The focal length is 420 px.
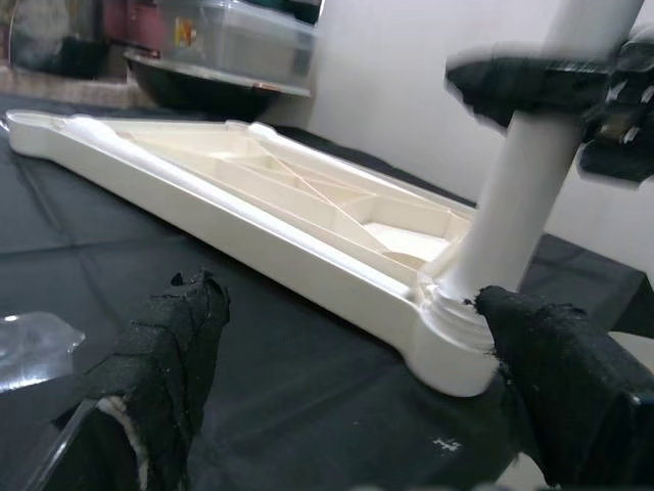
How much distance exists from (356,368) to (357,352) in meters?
0.017

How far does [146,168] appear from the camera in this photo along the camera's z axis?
0.384 metres

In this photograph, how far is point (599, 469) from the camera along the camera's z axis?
0.065 meters

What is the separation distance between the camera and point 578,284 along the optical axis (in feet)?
1.619

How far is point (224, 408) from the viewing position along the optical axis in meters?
0.204

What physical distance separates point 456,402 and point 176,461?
0.210 meters

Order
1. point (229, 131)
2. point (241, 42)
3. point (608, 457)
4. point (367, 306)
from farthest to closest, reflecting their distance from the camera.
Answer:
point (241, 42), point (229, 131), point (367, 306), point (608, 457)

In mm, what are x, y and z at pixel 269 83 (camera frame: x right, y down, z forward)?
(-128, -336, 877)

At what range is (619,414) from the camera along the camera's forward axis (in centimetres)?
6.1

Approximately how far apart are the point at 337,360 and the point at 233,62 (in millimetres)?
748

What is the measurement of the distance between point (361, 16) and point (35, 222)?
2.564ft

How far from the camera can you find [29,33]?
864mm

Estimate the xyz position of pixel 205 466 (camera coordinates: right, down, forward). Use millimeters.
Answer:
(-52, 95, 173)

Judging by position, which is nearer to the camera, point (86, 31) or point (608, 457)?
point (608, 457)

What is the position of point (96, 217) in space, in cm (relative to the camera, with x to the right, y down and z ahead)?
(-20.1, -2.1, 35.5)

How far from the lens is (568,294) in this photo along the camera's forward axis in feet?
1.496

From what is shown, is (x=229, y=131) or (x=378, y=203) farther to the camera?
(x=229, y=131)

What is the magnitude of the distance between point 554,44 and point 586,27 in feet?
0.046

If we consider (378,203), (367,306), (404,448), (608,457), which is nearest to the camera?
(608,457)

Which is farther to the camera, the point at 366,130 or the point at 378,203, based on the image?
the point at 366,130

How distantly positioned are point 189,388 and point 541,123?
0.659 feet

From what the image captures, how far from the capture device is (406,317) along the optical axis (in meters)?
0.267

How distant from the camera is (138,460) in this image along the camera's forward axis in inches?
2.41
